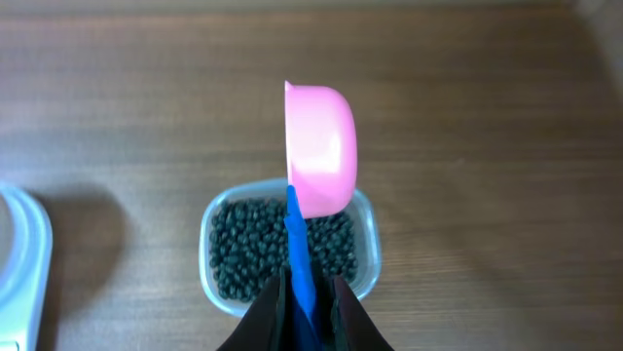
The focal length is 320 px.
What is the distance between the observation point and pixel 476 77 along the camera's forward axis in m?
0.445

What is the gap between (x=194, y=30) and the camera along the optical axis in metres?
0.446

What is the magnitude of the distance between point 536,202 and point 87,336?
20.70 inches

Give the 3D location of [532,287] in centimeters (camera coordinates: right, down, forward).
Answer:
(25.3, 12.6, 35.2)

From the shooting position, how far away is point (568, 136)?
1.379 ft

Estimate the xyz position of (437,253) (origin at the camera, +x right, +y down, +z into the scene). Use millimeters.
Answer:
(148, 90, 359)

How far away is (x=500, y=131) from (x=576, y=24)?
25.0 centimetres

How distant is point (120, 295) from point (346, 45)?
41.9cm

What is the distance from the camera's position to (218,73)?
0.424 m

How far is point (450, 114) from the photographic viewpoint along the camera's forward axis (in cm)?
42.2

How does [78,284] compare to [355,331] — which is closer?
[355,331]

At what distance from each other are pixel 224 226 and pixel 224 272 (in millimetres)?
40

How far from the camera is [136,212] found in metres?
0.357

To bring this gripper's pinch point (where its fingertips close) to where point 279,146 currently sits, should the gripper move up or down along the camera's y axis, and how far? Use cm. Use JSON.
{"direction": "up", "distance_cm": 7.0}

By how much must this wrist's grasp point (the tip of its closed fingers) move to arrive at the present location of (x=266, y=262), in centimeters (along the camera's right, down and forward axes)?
(-3.9, 4.7, 19.9)

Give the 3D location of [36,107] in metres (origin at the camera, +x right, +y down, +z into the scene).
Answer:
(-0.343, -0.085, 0.395)

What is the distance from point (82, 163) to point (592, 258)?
0.614 metres

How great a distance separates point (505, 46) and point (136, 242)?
1.855 feet

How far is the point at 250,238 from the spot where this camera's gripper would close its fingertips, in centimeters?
20.6

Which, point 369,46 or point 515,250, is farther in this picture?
point 369,46

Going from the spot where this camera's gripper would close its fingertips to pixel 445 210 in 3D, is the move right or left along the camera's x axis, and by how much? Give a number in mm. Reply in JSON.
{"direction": "right", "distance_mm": 164}

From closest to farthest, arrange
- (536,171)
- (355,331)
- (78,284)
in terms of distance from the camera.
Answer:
(355,331)
(78,284)
(536,171)

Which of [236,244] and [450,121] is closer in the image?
[236,244]

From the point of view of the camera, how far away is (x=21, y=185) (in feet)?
1.184

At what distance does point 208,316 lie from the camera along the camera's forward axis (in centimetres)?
32.6

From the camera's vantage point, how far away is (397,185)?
384 millimetres

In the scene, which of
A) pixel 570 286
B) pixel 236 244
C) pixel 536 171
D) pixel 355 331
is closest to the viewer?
pixel 355 331
